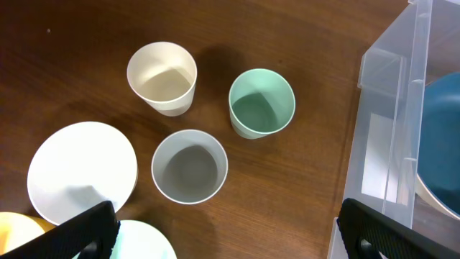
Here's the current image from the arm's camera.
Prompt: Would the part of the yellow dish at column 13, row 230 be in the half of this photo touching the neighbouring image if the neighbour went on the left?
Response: yes

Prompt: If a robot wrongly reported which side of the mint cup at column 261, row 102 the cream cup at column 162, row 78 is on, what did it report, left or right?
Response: right

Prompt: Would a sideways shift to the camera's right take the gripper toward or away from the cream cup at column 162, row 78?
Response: away from

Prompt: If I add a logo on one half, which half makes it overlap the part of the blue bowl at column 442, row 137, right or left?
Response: right

